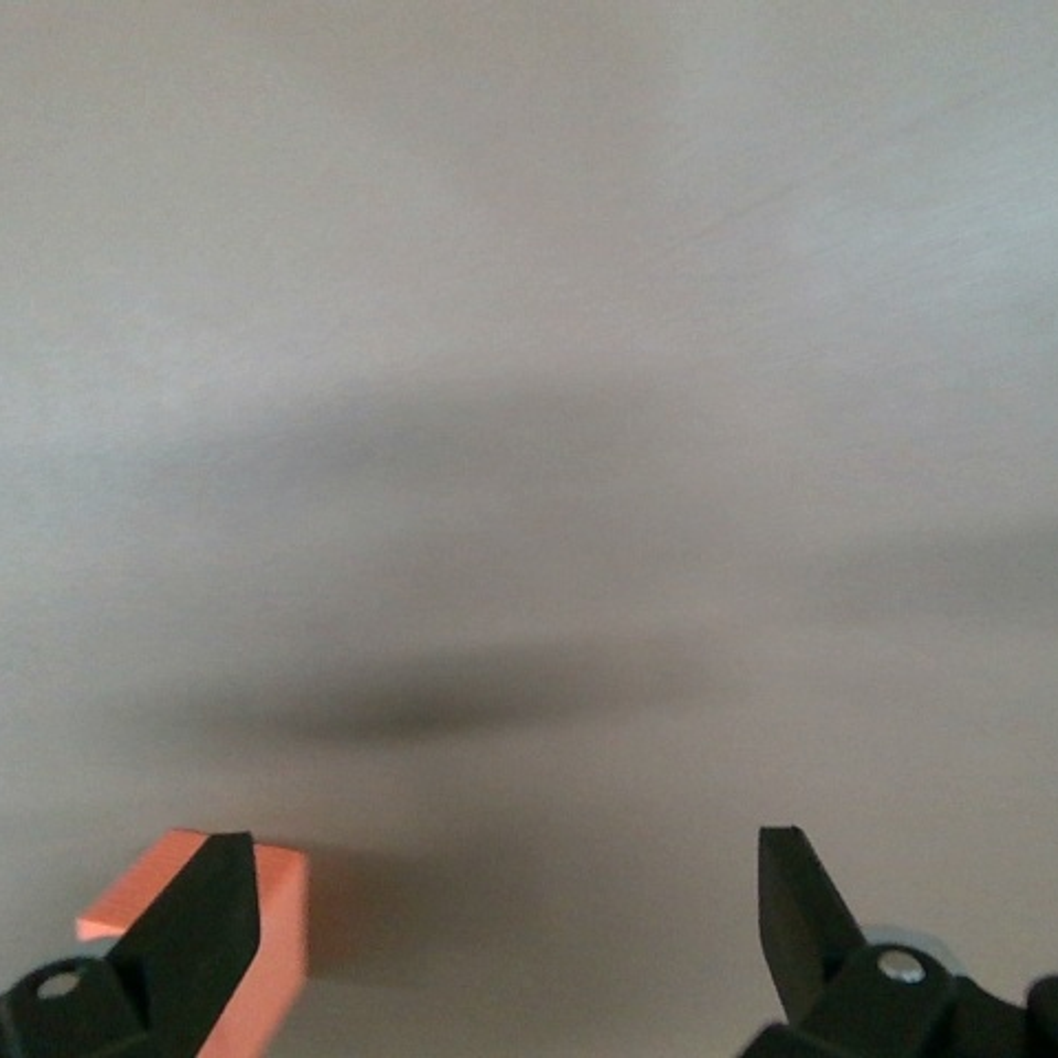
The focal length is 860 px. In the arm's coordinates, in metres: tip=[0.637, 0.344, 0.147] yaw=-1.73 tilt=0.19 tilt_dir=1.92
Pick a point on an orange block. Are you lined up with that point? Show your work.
Orange block: pixel (274, 981)
Spot straight below the gripper: (597, 618)
Offset right in the image: about -0.124 m
Offset up in the image: about -0.147 m
Image right, in the arm's axes = (cos(yaw), sin(yaw)) = (cos(-1.73), sin(-1.73)) = (-0.159, -0.987)
Image up, in the arm's axes = (-sin(yaw), cos(yaw)) = (0.987, -0.159)
Move = offset right * image right + offset up * image up = -0.124 * (-0.159, -0.987) + (-0.147) * (0.987, -0.159) = (-0.125, 0.146) m
Target = tip + move = (0.637, 0.344) + (-0.125, 0.146) = (0.512, 0.490) m
Length of the move = sqrt((-0.125)^2 + 0.146^2) = 0.192 m
Lined up (within 0.02 m)? 0.192 >= 0.02, so no
